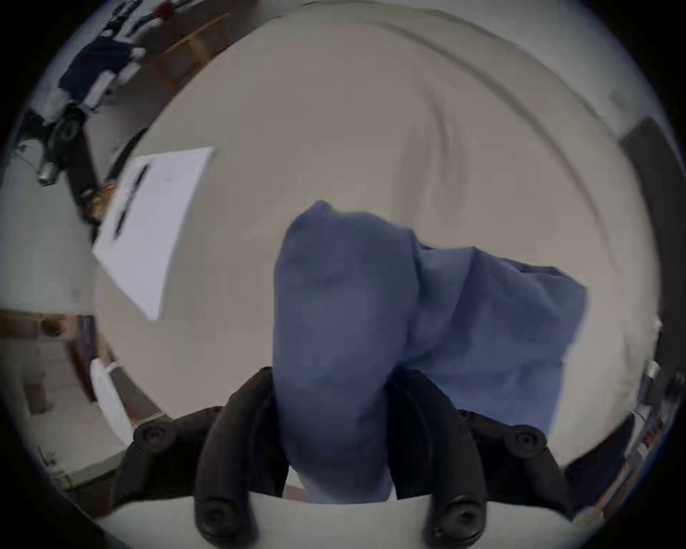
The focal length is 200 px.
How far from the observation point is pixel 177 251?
191 mm

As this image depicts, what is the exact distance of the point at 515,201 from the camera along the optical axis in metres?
0.162

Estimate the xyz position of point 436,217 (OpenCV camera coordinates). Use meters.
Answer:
(0.084, -0.052, 0.167)

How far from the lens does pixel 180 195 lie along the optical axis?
0.664 feet

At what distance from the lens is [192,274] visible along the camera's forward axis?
0.184 metres

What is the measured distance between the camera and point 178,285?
0.609 feet

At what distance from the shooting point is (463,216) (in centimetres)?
16.6

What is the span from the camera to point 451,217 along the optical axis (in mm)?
166

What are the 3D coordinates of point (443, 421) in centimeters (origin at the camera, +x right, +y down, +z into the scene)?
(3.5, 5.1, 5.3)

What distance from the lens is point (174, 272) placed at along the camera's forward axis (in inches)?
7.42

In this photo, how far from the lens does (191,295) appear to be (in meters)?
0.182

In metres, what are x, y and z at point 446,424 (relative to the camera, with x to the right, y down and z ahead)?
(0.036, 0.051, 0.052)
